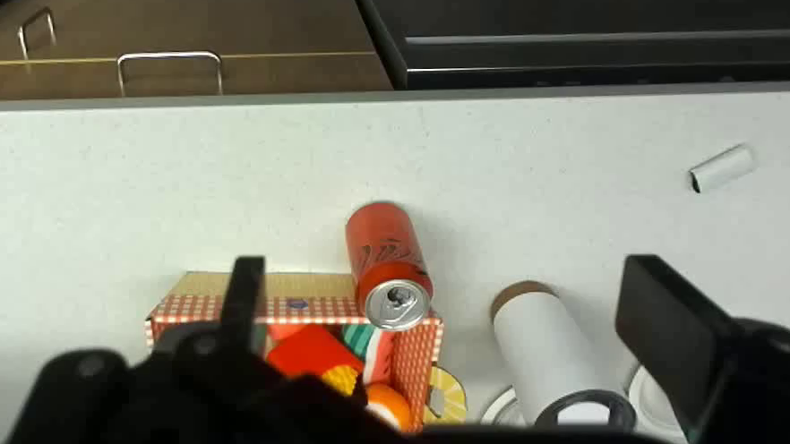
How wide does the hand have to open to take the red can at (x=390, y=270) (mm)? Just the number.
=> 60
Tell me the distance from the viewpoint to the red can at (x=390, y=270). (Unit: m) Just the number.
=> 0.535
